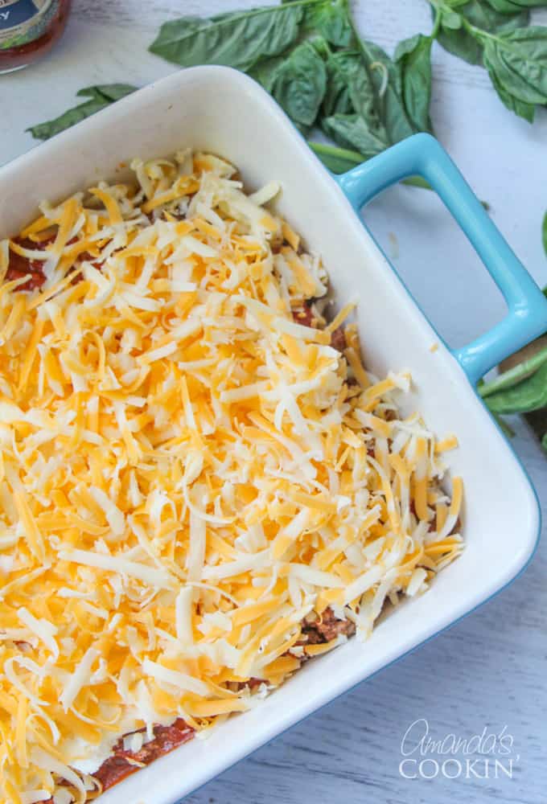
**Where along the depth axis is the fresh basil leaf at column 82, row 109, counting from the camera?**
71.6 centimetres

